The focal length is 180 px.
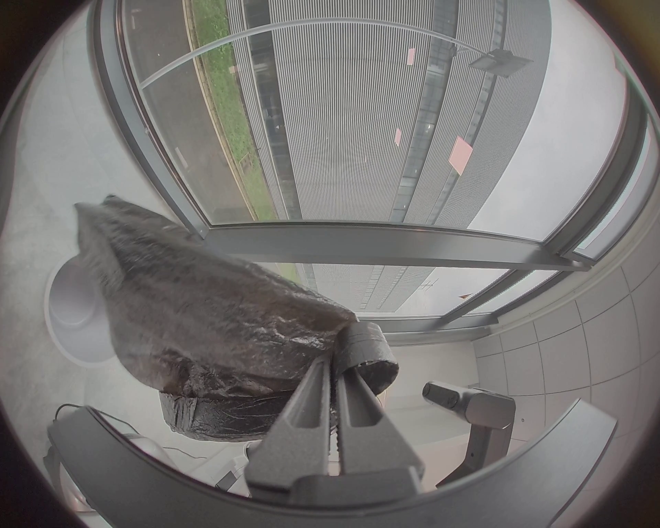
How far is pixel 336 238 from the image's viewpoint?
70.2 centimetres

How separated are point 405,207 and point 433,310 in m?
1.48

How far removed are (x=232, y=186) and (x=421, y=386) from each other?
295.5 centimetres

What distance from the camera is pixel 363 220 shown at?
73.0 cm

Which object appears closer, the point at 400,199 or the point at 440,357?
the point at 400,199

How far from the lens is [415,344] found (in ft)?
7.00

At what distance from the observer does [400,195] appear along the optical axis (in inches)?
24.16

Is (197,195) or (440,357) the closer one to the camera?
(197,195)

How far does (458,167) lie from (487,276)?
1.04 meters

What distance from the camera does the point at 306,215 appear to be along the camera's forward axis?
0.72 metres

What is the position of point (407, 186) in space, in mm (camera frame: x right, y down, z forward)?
(278, -279, 578)

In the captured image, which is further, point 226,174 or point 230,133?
point 226,174

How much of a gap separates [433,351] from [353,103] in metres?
2.88

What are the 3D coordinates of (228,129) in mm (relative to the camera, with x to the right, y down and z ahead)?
(-307, -408, 412)

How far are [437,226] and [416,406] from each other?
2545 millimetres

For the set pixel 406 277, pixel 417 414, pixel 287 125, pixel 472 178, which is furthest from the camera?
pixel 417 414

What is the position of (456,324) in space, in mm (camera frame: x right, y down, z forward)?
(1605, 757, 1905)

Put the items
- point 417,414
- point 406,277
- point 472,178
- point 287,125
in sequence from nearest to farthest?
point 287,125 < point 472,178 < point 406,277 < point 417,414

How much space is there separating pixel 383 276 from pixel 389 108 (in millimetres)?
905

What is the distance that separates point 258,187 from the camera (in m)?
0.60

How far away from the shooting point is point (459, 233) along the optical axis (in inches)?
28.06

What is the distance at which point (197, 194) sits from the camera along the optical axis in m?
0.61

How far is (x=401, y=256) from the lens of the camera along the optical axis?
2.158ft
